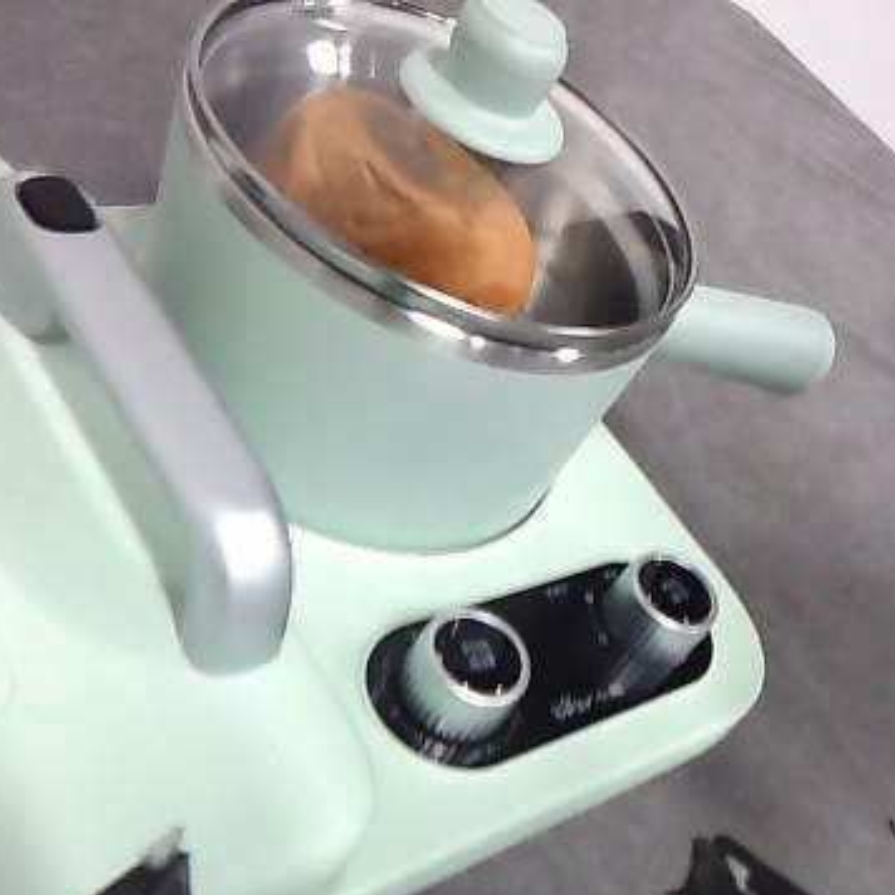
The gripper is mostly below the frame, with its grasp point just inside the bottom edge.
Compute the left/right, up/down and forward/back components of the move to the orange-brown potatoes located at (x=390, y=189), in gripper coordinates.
Left by 0.017 m; up by 0.068 m; forward by 0.245 m.

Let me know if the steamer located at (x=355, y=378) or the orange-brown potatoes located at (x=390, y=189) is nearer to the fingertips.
The steamer.

